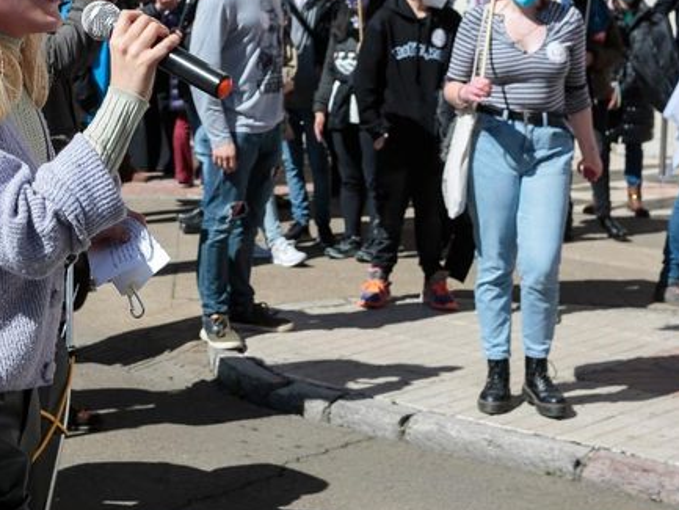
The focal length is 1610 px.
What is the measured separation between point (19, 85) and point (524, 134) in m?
3.89

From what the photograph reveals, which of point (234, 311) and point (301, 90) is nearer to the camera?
point (234, 311)

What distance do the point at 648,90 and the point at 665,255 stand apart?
53.9 inches

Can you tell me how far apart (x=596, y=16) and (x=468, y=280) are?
103 inches

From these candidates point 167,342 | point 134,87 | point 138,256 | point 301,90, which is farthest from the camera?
point 301,90

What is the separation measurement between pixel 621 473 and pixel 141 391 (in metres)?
2.42

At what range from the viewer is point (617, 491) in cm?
587

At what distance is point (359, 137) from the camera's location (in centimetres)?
1027

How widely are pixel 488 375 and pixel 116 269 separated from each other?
3.54 m

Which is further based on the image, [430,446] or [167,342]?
[167,342]

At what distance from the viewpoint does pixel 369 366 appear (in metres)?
7.45

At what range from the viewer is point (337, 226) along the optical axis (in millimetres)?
11843

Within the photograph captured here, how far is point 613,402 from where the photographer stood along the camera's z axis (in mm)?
6809

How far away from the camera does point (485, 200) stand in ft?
21.6

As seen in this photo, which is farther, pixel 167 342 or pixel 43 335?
pixel 167 342

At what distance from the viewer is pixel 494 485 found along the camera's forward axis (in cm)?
596

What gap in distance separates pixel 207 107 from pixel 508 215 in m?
1.91

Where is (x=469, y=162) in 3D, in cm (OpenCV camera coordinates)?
(54, -38, 663)

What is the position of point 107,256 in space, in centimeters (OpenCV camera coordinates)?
(-49, 0, 341)

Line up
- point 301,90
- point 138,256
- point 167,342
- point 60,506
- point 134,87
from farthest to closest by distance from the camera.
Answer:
point 301,90, point 167,342, point 60,506, point 138,256, point 134,87

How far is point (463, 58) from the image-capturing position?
6759mm

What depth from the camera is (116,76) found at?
2.73 m

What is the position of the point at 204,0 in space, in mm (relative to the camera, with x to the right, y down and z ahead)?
(-656, -1237, 7829)
